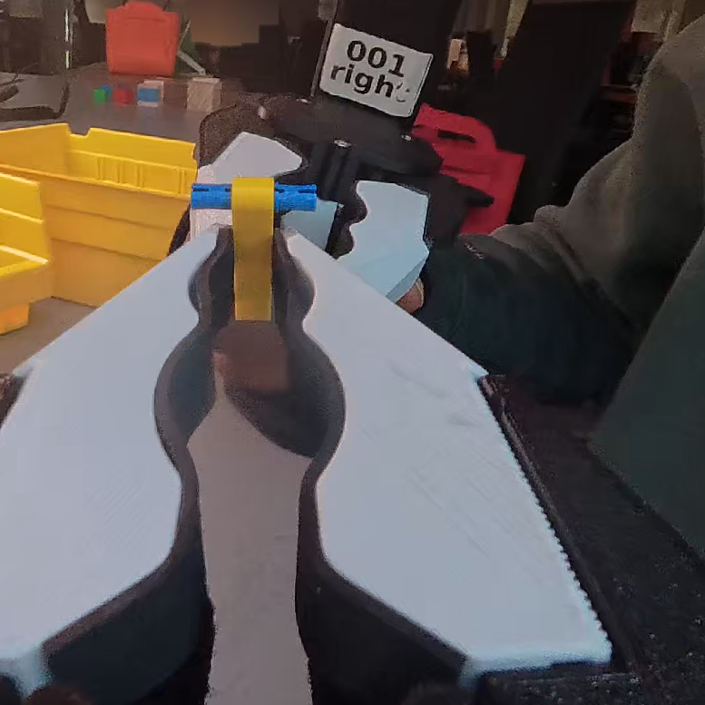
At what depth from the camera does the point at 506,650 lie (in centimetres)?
6.8

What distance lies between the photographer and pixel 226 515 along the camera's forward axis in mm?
338

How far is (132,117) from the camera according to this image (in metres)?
1.180

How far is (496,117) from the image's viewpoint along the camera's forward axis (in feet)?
4.787

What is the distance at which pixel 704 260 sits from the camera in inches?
12.03

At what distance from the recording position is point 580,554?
0.077 m

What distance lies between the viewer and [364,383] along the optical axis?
0.319ft

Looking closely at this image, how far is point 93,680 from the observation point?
2.57 inches

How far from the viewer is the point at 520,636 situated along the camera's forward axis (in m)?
0.069
